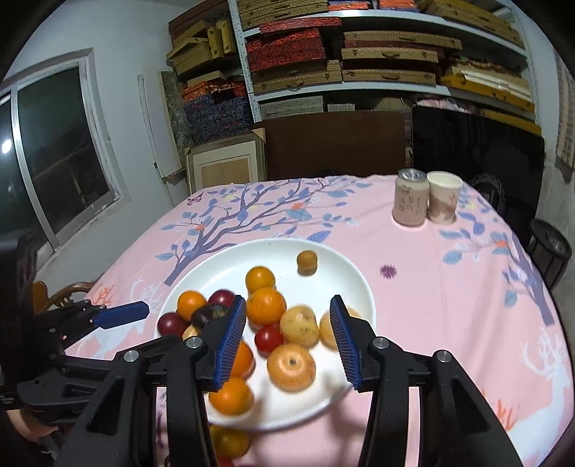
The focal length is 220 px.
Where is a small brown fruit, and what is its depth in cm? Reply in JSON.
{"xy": [306, 261], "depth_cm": 28.9}
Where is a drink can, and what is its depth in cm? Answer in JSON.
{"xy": [410, 203], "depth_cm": 33.4}
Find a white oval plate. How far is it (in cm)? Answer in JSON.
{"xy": [345, 273], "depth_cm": 26.3}
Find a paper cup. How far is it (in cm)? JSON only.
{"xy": [443, 203], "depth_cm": 31.8}
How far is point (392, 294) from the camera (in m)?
0.254
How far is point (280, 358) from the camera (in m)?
0.177
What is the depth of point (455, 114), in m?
0.730
